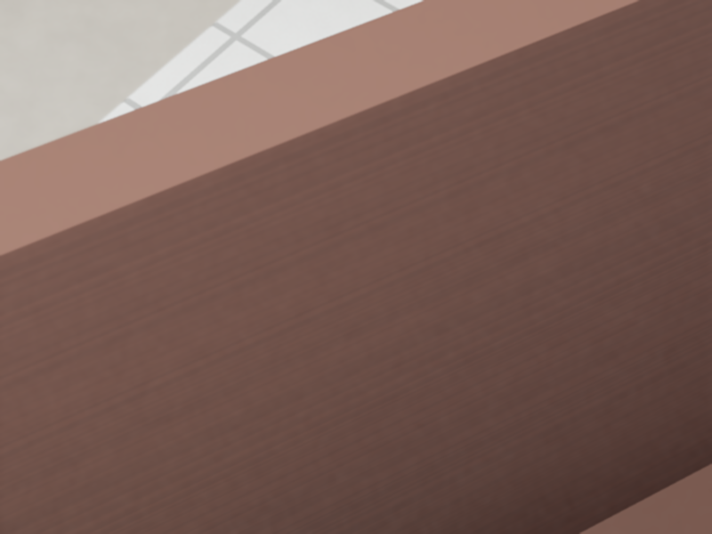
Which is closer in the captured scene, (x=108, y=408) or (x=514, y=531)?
(x=108, y=408)

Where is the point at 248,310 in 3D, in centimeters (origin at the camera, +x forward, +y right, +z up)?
(19.4, -1.6, -0.6)

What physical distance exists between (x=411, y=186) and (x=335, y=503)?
0.318ft

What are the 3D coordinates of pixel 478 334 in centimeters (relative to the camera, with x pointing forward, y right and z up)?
(23.9, 2.2, -1.2)

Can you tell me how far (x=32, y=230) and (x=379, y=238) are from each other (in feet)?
0.185

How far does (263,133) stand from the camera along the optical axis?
16.8 cm

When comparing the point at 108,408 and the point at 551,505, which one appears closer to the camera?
the point at 108,408

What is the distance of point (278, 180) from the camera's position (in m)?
0.173

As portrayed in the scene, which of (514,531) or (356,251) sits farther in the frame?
(514,531)

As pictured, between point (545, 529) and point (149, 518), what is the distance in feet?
0.494

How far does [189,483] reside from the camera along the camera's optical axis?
0.746 feet

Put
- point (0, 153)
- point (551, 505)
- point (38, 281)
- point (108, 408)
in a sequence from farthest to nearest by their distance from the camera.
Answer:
point (0, 153) → point (551, 505) → point (108, 408) → point (38, 281)

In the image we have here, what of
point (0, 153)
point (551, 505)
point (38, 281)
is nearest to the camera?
point (38, 281)

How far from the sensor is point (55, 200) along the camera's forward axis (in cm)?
16.2

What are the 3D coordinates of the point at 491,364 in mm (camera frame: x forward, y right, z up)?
(252, 26, -18)

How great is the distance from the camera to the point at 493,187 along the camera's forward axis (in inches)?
7.94

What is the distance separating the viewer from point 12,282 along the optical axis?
0.532 ft

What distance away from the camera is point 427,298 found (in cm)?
21.9

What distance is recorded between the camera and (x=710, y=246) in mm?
261

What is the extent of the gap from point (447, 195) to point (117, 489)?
72 mm

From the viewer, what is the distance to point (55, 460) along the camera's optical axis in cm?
19.9
